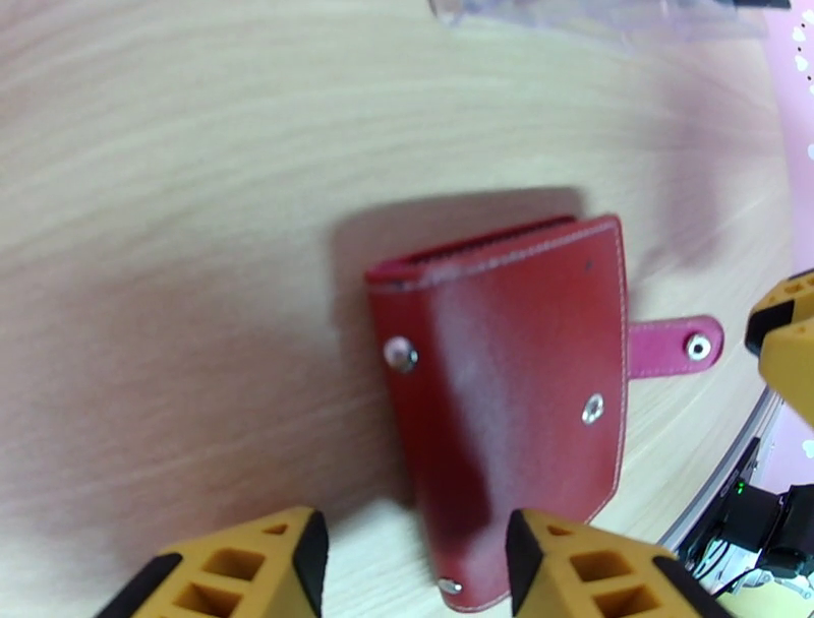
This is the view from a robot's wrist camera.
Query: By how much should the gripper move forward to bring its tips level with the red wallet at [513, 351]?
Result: Roughly 2.0 centimeters
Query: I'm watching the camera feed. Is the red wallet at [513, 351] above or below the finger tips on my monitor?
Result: Above
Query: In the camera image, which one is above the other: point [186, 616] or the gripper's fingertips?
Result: The gripper's fingertips
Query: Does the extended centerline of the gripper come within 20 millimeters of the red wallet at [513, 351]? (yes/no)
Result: No
